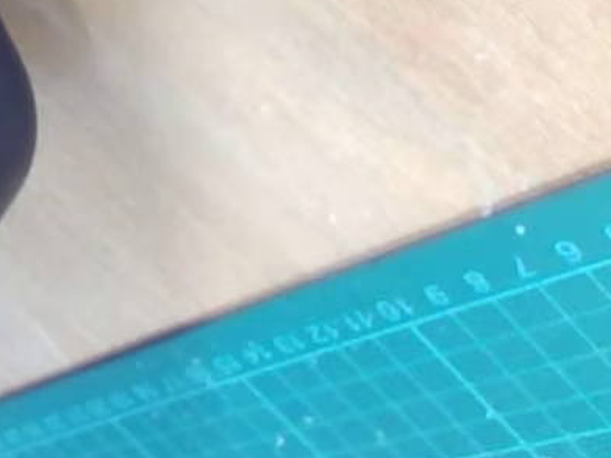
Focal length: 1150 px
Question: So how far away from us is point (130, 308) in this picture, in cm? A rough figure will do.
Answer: 43 cm.

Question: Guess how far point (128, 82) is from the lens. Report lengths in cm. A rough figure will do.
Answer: 36 cm.

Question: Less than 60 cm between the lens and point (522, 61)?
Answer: Yes.

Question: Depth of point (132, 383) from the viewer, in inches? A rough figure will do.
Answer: 18 in.

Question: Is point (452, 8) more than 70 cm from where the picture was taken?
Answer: No.

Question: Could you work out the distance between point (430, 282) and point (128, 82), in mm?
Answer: 109 mm.

